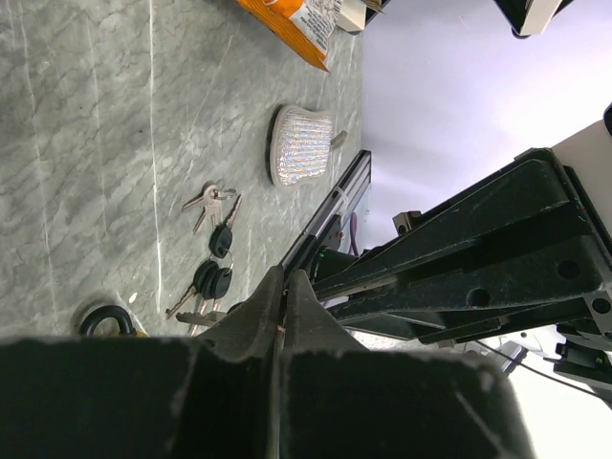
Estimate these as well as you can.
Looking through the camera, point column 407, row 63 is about 0.621 metres away.
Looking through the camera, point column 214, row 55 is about 0.284 metres away.
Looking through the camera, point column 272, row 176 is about 0.389 metres away.
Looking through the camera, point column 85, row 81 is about 0.197 metres away.
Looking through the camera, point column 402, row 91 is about 0.653 metres away.
